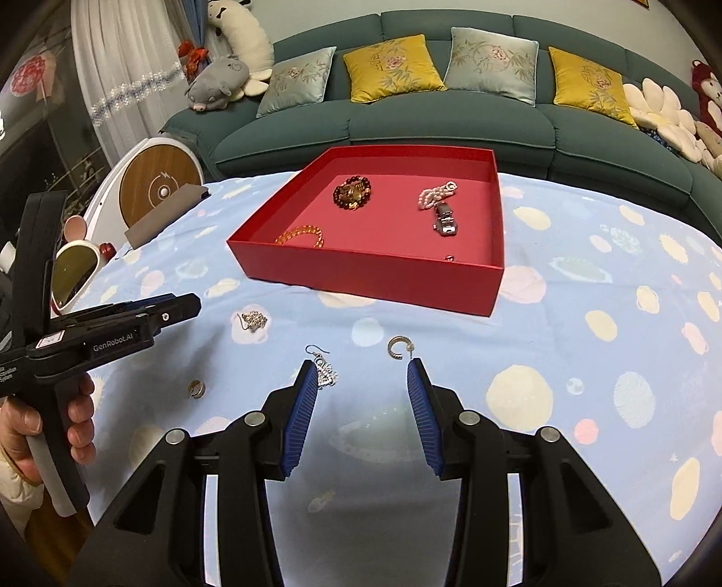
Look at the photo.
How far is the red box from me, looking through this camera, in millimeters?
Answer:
271 millimeters.
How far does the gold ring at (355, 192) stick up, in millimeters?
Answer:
16 millimeters.
